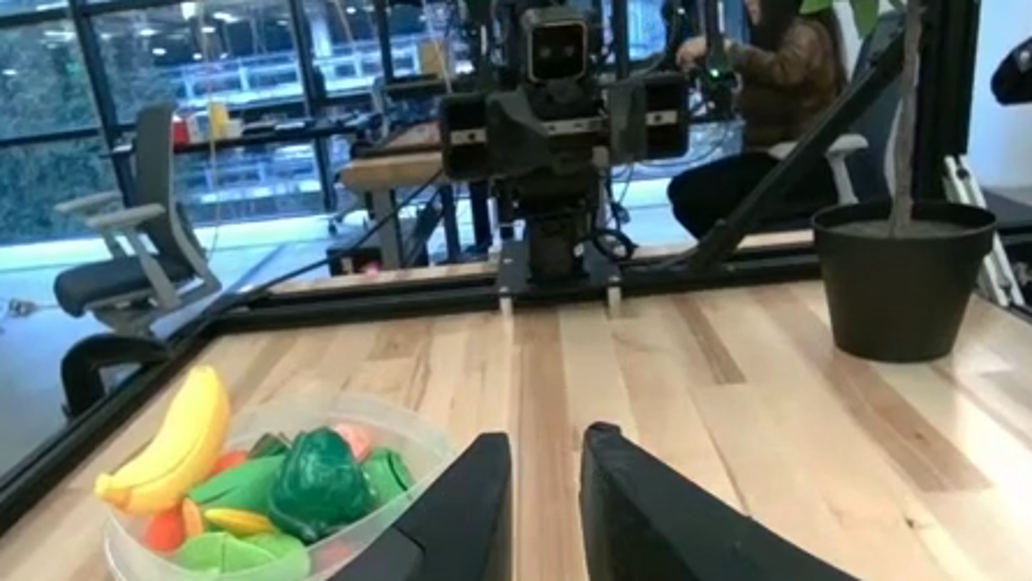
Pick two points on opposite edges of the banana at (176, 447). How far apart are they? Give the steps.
Actual size ≈ 8.1 cm
Endpoints: (122, 510), (225, 391)
Apparent size = √((225 - 122)² + (510 - 391)²) = 157 px
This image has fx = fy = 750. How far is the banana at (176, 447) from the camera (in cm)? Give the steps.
Depth = focal length · actual size / apparent size = 750 · 8.1 / 157 = 38.7 cm
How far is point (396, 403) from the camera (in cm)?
58.4
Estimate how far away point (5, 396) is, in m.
3.03
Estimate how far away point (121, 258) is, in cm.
286.4
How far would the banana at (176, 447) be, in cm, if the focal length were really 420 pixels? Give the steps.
Depth = focal length · actual size / apparent size = 420 · 8.1 / 157 = 21.7 cm
